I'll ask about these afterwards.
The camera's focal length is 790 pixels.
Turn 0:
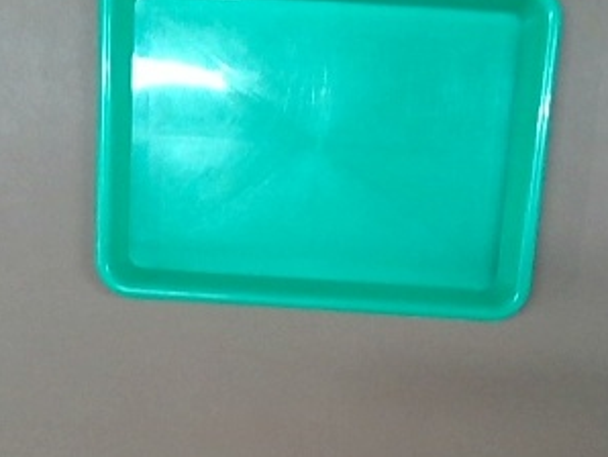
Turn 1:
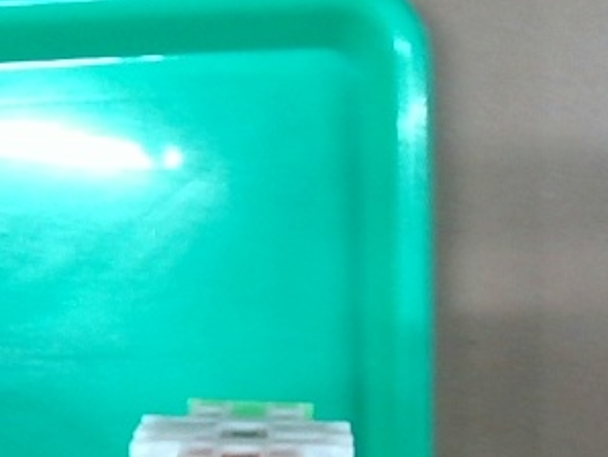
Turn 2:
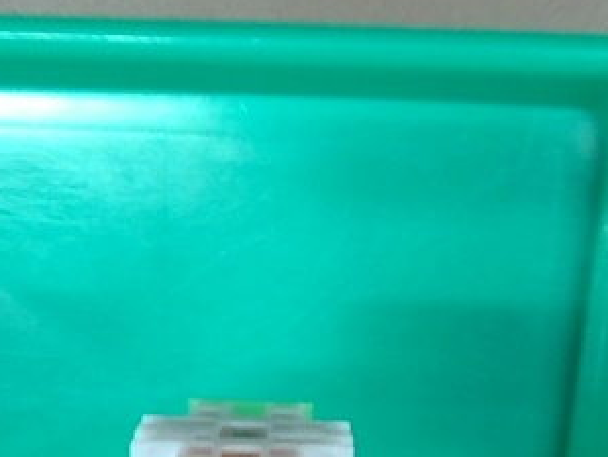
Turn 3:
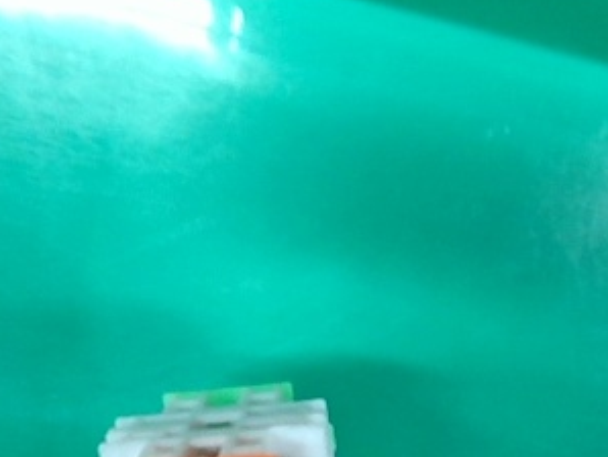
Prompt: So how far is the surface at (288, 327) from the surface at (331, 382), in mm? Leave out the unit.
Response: 16

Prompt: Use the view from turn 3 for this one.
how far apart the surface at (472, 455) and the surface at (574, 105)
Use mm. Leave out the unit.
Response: 81

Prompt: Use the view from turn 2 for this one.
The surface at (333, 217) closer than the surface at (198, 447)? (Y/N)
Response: N

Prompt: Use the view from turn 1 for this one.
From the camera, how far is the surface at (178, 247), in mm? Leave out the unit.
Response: 283

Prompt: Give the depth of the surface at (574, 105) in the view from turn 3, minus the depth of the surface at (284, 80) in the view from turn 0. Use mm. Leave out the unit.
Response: -456

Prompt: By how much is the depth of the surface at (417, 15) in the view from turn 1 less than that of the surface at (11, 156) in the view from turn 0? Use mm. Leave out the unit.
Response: 376

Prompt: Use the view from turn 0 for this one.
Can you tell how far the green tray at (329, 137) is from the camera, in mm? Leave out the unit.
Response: 626

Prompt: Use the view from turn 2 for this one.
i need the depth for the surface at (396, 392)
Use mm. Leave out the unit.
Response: 286

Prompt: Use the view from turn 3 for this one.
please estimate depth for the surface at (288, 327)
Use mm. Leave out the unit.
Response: 178

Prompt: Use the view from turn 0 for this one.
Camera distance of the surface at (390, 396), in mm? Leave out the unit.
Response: 647

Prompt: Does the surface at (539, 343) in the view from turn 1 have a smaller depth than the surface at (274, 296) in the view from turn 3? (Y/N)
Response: N

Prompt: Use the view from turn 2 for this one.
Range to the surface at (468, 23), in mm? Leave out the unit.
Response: 269

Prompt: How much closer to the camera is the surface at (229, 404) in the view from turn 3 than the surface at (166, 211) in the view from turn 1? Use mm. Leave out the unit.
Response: 138

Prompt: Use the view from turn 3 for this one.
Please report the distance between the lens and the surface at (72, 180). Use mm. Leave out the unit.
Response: 175

